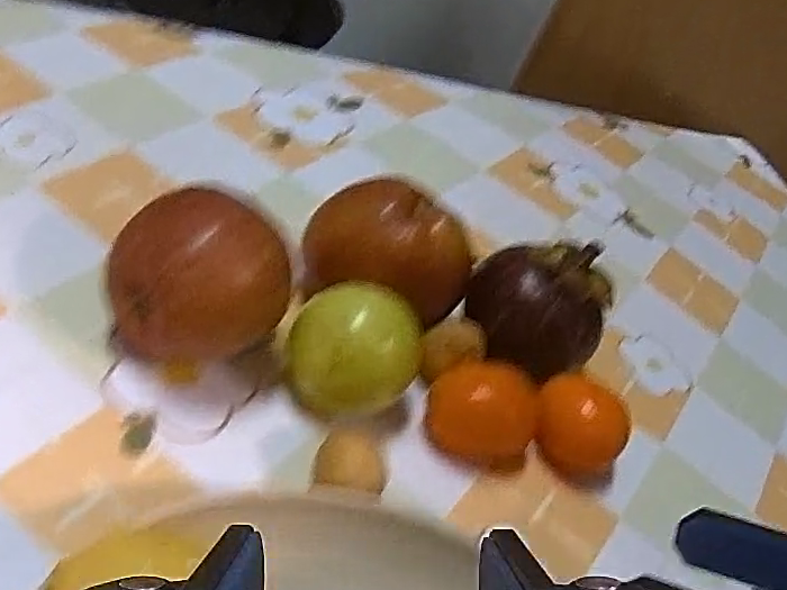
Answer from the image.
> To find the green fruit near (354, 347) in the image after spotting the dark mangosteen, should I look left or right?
Left.
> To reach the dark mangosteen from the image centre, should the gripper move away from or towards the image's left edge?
Away from.
